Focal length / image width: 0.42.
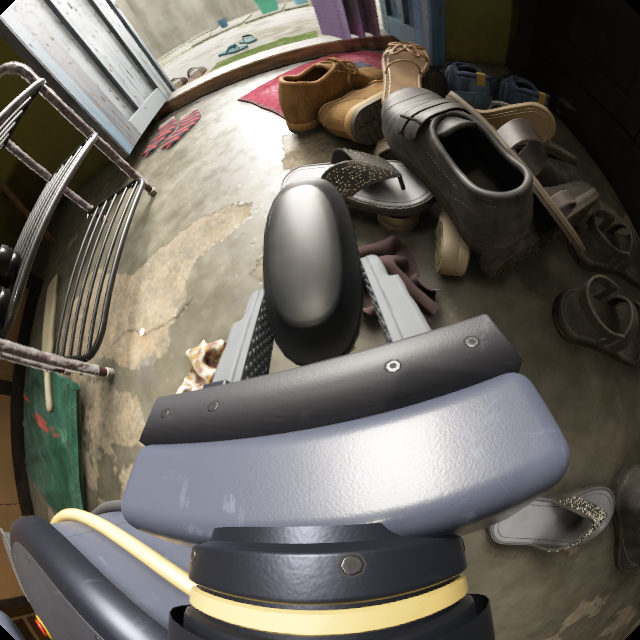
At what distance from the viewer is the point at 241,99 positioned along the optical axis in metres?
0.577

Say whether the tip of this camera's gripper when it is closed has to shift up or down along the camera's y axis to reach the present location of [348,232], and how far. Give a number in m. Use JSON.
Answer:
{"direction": "up", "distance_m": 0.029}

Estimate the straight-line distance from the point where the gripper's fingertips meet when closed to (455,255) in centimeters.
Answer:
19.2

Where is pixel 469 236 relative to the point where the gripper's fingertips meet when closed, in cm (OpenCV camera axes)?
(15.1, -6.4, 7.3)

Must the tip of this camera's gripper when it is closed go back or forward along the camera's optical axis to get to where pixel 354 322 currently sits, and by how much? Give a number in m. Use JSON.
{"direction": "back", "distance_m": 0.026}

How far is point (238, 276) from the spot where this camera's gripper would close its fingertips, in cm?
25.9

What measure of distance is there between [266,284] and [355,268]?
50 mm

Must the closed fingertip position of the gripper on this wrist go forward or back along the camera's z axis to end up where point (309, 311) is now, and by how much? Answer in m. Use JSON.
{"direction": "back", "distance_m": 0.031}

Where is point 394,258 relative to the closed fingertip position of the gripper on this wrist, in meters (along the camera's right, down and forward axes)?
(0.087, -0.051, 0.137)

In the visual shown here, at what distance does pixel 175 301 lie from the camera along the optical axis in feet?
1.310

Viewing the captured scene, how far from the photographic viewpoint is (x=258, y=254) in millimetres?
384

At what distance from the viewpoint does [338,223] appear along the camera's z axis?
13.6 centimetres

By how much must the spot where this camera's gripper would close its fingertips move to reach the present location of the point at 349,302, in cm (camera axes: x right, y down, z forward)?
(1.6, 1.1, -2.5)

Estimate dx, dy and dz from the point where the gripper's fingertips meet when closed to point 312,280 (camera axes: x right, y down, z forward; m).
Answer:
(-0.002, 0.000, -0.028)

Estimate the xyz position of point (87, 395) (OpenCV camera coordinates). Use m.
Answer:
(-0.501, 0.163, 0.404)

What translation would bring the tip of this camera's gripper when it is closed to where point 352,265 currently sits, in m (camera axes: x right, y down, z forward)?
(0.019, -0.009, -0.019)

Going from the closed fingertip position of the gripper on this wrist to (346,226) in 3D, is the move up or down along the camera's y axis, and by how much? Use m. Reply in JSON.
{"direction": "up", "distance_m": 0.033}

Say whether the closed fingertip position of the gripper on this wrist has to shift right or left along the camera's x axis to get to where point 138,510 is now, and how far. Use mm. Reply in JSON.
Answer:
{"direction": "left", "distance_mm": 44}

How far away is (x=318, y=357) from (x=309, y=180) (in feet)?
0.377
